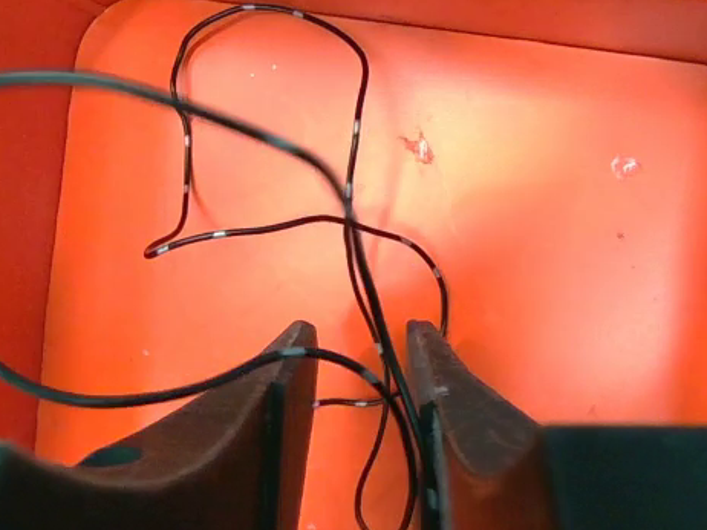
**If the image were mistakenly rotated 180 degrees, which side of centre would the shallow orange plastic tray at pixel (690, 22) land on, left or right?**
left

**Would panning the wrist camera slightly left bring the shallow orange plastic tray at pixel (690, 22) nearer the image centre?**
no

